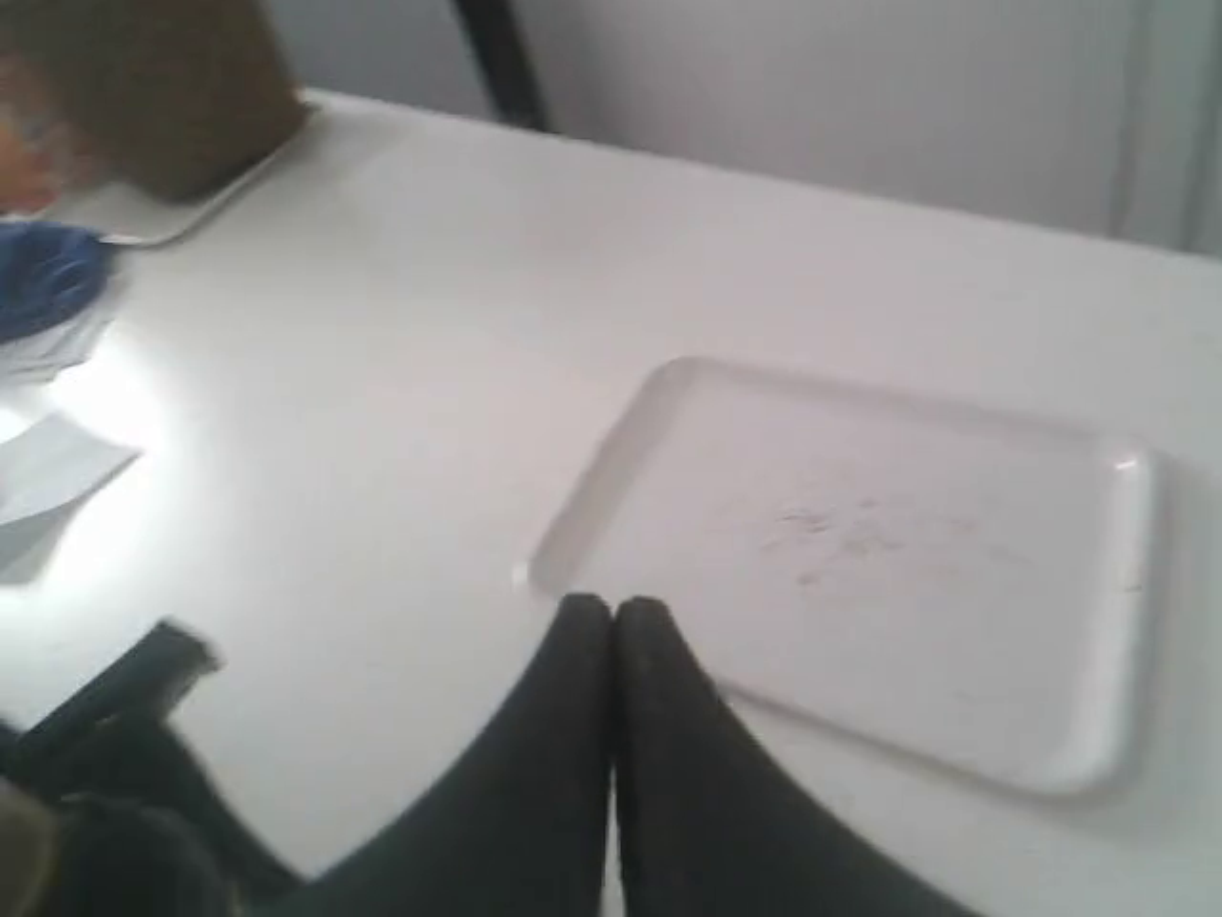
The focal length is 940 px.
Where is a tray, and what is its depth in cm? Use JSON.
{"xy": [913, 574], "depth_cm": 42.7}
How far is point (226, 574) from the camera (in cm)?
51.1
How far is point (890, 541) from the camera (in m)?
0.44
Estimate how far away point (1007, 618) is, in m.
0.40
